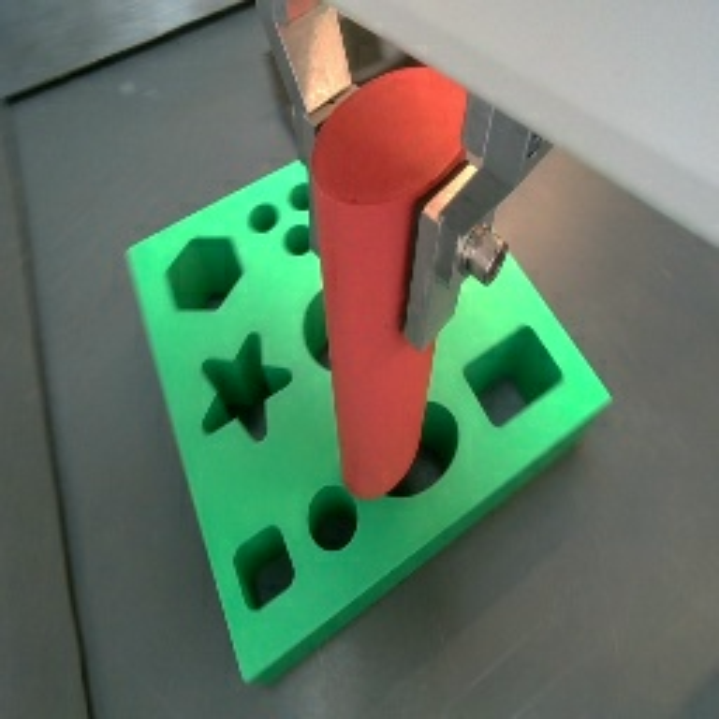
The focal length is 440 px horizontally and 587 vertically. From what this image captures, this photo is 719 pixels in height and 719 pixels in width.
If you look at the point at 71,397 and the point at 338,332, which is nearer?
the point at 338,332

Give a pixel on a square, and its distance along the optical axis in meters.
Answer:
(515, 374), 0.308 meters

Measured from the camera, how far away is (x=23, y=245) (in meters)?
0.378

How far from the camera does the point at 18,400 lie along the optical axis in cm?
30.1

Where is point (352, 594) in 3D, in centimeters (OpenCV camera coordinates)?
(0.1, 8.6, 21.8)

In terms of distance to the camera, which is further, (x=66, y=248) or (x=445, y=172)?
(x=66, y=248)

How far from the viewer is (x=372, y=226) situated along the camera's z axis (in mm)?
116

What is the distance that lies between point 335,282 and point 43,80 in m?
0.505

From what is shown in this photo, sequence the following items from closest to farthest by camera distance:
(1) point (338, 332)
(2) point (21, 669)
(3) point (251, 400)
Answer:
(1) point (338, 332), (2) point (21, 669), (3) point (251, 400)

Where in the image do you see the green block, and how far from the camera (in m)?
[203, 495], 0.239 m

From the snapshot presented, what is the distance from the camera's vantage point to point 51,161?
42.0 centimetres

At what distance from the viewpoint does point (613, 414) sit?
0.998 ft

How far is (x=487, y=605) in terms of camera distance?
0.854ft

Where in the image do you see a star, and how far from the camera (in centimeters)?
[242,394], 29.6 centimeters

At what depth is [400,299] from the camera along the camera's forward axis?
0.137 meters

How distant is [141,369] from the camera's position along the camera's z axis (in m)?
0.329

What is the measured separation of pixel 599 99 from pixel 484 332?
218mm

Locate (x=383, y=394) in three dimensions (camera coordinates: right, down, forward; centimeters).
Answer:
(1.2, 0.9, 16.7)

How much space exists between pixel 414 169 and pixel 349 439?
0.102 metres

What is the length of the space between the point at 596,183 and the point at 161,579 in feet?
1.375

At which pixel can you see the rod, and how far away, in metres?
[380, 310], 0.137 metres

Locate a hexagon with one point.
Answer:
[203, 273]
